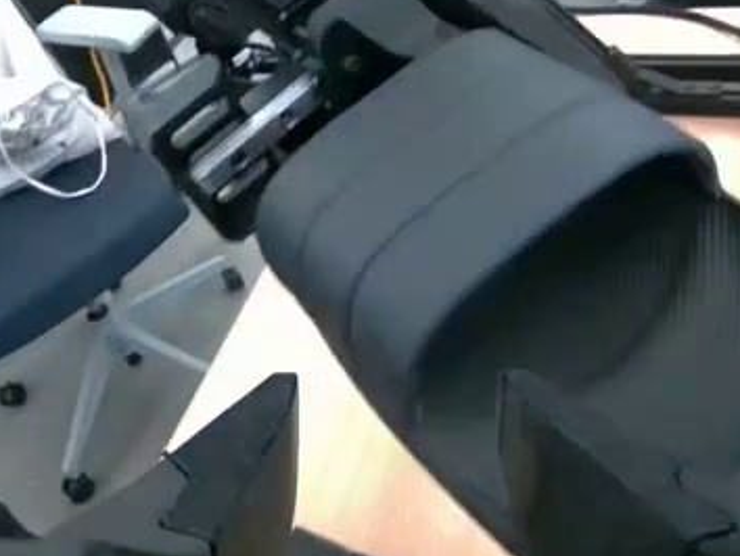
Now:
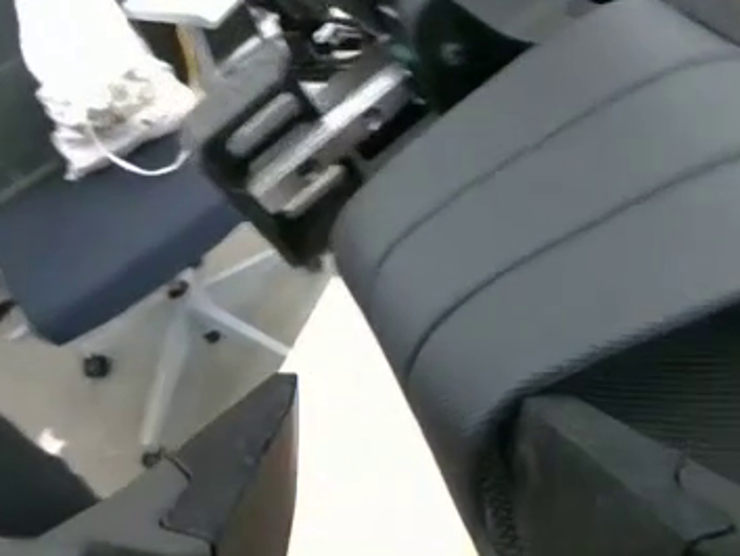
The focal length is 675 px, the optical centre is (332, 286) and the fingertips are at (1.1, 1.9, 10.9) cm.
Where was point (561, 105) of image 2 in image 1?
[430, 100]
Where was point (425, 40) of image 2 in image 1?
[330, 54]
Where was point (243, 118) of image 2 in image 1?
[185, 116]
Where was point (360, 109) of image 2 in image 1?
[279, 110]
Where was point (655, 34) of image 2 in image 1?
[503, 54]
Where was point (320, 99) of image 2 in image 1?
[247, 103]
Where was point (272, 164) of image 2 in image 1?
[209, 154]
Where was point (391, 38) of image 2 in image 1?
[303, 53]
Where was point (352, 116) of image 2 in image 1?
[272, 115]
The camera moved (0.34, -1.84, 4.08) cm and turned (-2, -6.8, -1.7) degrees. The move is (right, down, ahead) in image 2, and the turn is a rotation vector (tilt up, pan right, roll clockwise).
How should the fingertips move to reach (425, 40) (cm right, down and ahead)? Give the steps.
Match in image 1: (330, 54)
Lens distortion: small, but the parallax is too slight for a reliable depth
Depth by eye ≈ 15.0 cm
Right of the camera = (x − centre x) × depth / focal length = (425 − 332) × 15.0 / 675 = 2.1 cm
Down from the camera = (y − centre y) × depth / focal length = (40 − 286) × 15.0 / 675 = -5.5 cm
Offset = (right, down, depth) − fingertips = (2.1, -5.5, 15.0) − (1.1, 1.9, 10.9) = (1.0, -7.4, 4.1) cm
Between the fingers? no
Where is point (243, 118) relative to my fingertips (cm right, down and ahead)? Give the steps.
Match in image 1: (185, 116)
Lens distortion: small
Without the rotation = (185, 116) rotated by (2, 6.8, 1.7) degrees = (272, 91)
Disparity in x = 272 − 243 = 29 px
Pixels from centre = 272 − 332 = -60 px
Depth = (focal length × move right − pixels from centre × move ahead) / disparity = (675 × 0.34 − (-60) × 4.08) / 29 = (229.5 − (-244.8)) / 29 = 474.3 / 29 = 16.4 cm
Right of the camera = (x − centre x) × depth / focal length = (243 − 332) × 16.4 / 675 = -2.2 cm
Down from the camera = (y − centre y) × depth / focal length = (118 − 286) × 16.4 / 675 = -4.1 cm
Offset = (right, down, depth) − fingertips = (-2.2, -4.1, 16.4) − (1.1, 1.9, 10.9) = (-3.3, -6.0, 5.5) cm
Between the fingers? no
